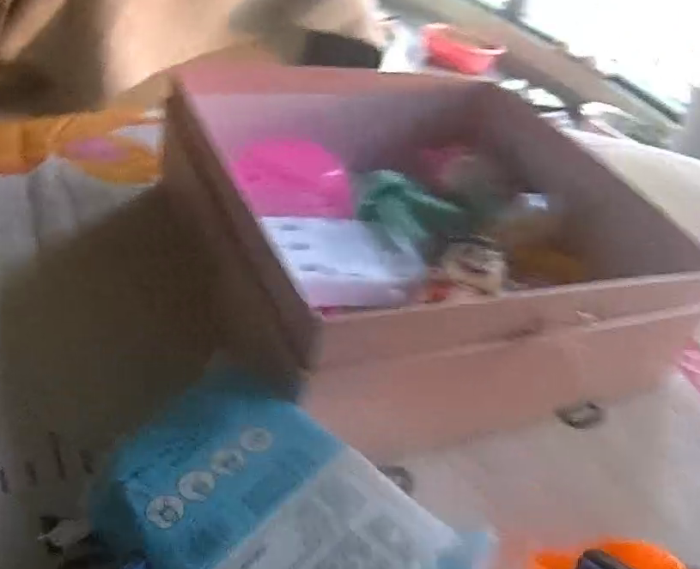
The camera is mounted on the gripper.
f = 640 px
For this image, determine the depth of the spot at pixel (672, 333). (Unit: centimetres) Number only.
24.8
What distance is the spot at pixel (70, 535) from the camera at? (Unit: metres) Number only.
0.168
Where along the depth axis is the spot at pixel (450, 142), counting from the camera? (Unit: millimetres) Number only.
378
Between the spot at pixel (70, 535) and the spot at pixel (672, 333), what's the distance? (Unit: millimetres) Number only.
241
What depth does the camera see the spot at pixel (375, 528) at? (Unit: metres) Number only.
0.135
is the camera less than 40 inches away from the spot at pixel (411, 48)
no
